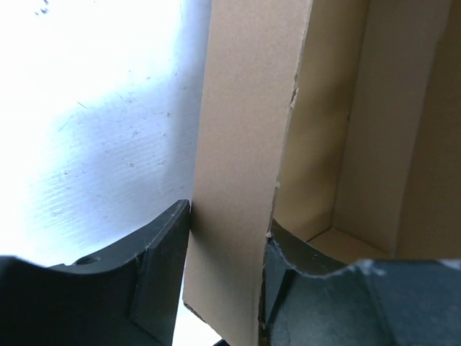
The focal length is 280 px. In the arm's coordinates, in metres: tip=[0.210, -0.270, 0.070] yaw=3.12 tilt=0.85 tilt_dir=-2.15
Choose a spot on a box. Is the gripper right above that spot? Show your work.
Box: pixel (330, 135)
Where the gripper would land: (181, 187)
Gap right in the picture ≈ 0.118 m
Gap up in the picture ≈ 0.035 m
Picture right, in the arm's axes = (cos(yaw), sin(yaw)) = (cos(3.12), sin(3.12)) = (-1.000, 0.022)
Picture up, in the arm's axes = (-sin(yaw), cos(yaw)) = (-0.022, -1.000)
Move = gap right × picture right + gap up × picture up = 0.118 × (-1.000, 0.022) + 0.035 × (-0.022, -1.000) = (-0.119, -0.032) m
Goal = tip + move = (0.210, -0.270) + (-0.119, -0.032) = (0.091, -0.302) m
Distance to move = √((-0.119)² + (-0.032)²) = 0.123 m
Lined up (within 0.02 m)? 0.123 ≥ 0.02, so no
